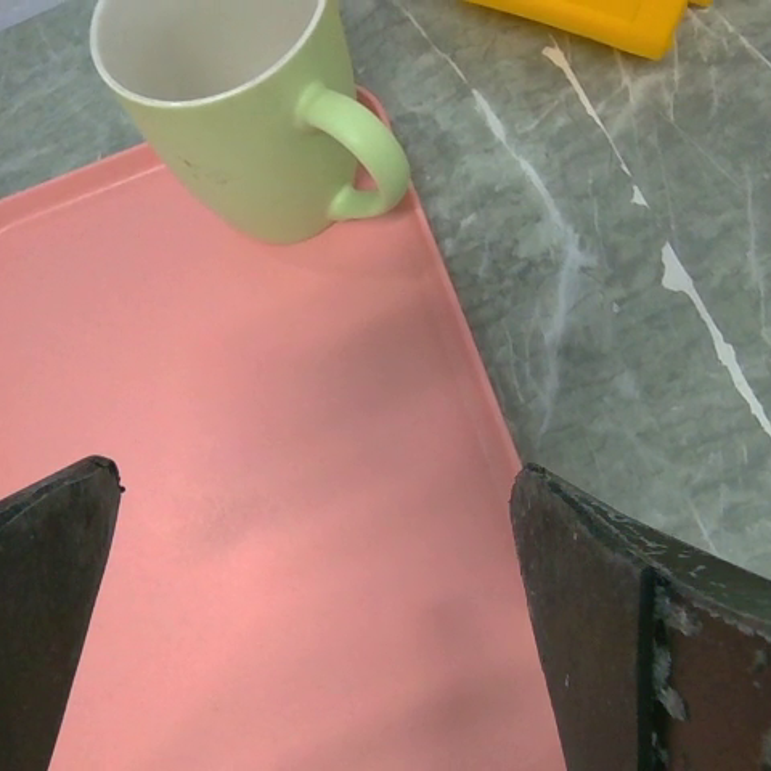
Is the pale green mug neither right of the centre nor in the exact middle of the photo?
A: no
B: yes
B
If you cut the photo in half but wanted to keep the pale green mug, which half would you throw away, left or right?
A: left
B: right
B
